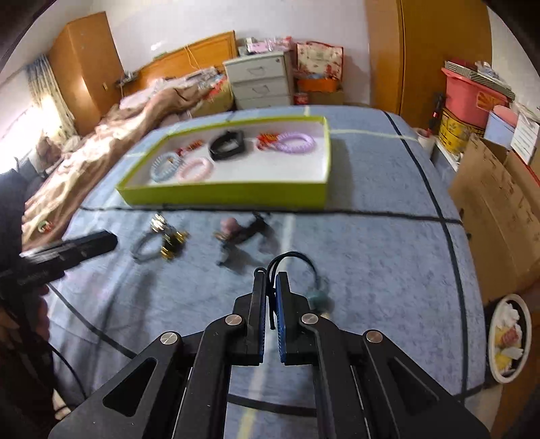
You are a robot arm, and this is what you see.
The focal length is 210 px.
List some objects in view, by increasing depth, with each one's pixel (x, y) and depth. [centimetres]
1. black hair tie with charms: [173, 240]; 18.5 cm
2. green and white box: [256, 178]; 23.2 cm
3. purple coil hair tie: [308, 144]; 25.1 cm
4. pink coil hair tie: [182, 174]; 26.3 cm
5. light blue coil hair tie: [166, 165]; 30.1 cm
6. cardboard box: [336, 98]; 127.7 cm

